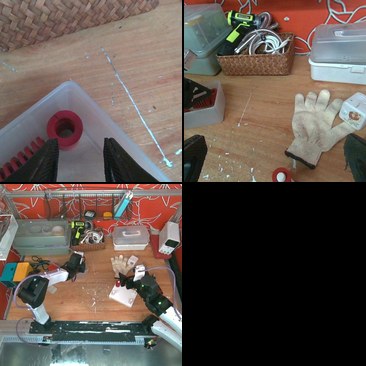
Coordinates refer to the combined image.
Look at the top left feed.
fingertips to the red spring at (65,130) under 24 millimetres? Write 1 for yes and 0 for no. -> 0
